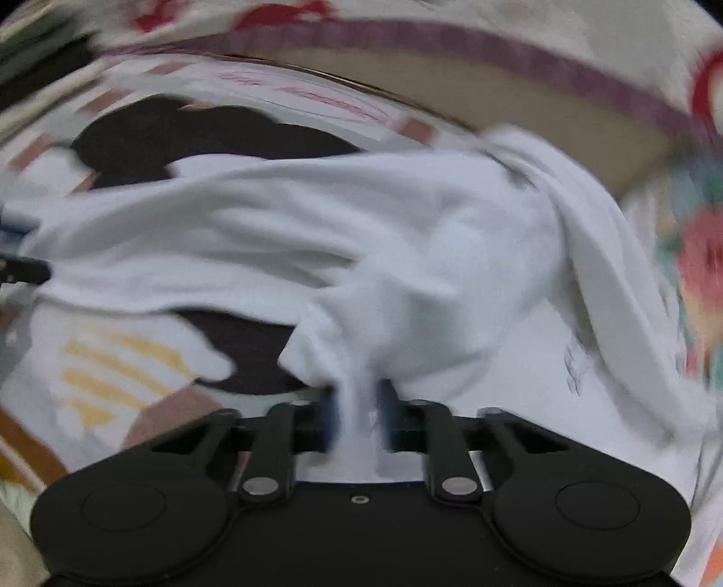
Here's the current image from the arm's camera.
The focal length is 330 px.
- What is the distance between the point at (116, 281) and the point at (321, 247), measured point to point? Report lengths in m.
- 0.136 meters
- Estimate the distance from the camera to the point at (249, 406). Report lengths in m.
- 0.183 meters
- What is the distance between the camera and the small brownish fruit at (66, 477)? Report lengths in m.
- I can't see the small brownish fruit here.
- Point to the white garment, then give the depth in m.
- (361, 235), 0.172 meters
